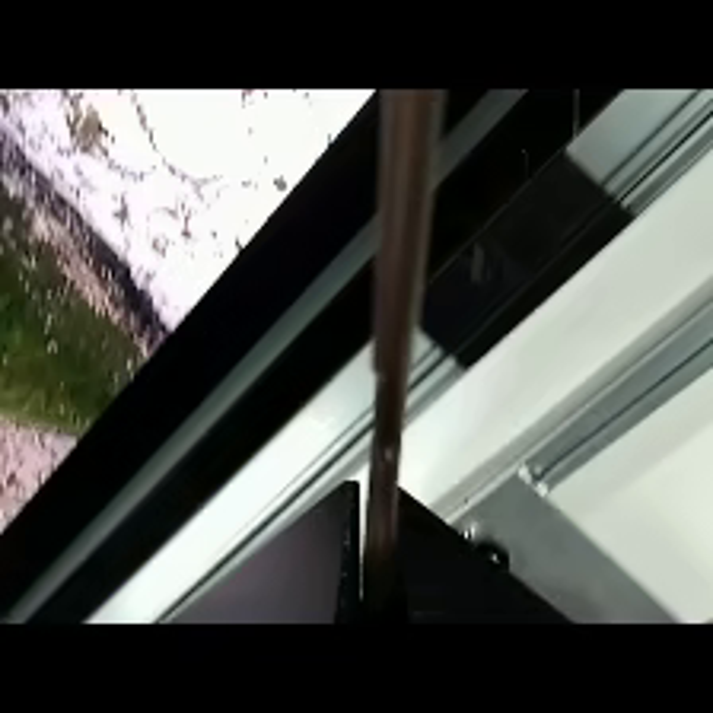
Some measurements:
Out of pixel (154,466) and pixel (574,415), closest to the camera is pixel (574,415).
Out of pixel (428,488) and pixel (504,119), closest to the camera is pixel (504,119).
Out of pixel (485,380) and pixel (195,326), closest to the camera is pixel (485,380).
The straight-line distance between pixel (195,326) and pixel (574,415) is 19.4 cm.
The image puts pixel (689,367) at a depth of 31.1 cm.
